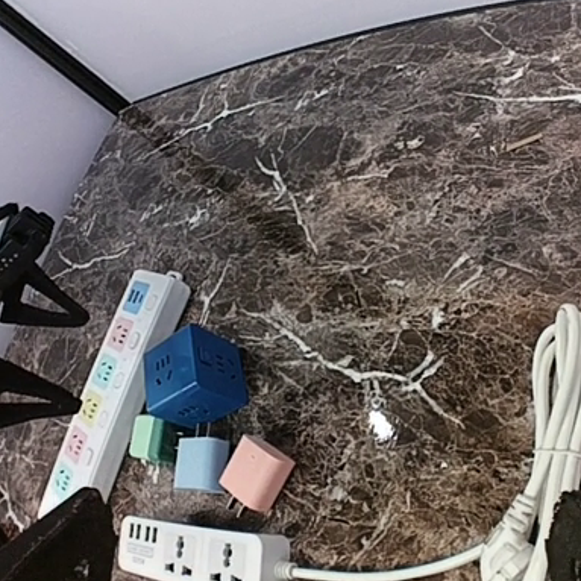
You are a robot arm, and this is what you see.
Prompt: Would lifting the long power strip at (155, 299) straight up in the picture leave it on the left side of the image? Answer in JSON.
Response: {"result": "yes"}

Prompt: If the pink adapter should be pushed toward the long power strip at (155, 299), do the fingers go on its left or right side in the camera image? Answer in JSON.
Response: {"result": "right"}

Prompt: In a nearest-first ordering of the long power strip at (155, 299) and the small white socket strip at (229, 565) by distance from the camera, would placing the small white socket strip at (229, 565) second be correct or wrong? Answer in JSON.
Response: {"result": "wrong"}

